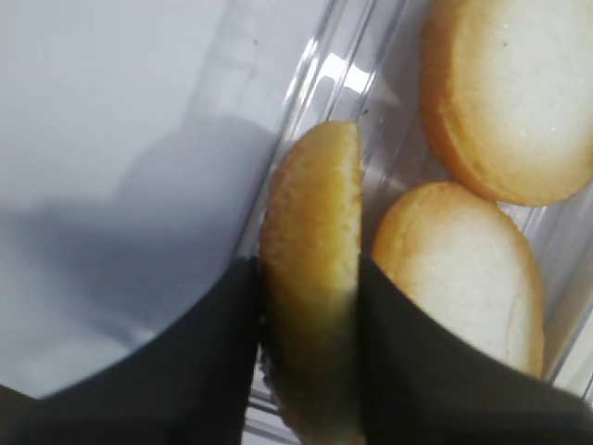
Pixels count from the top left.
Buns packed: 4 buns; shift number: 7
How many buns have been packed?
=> 4 buns have been packed.
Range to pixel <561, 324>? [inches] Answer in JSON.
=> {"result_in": 7.2}
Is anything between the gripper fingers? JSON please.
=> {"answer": "yes"}
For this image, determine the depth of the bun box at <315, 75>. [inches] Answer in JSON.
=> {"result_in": 7.3}
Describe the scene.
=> A dark gripper is at a glossy golden-brown, bun-like item seen from its side. To the right, two rounded pieces with pale faces and browned edges lie in a clear or light container. A plain pale surface with a soft shadow is on the left.
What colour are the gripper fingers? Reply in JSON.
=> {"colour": "black"}
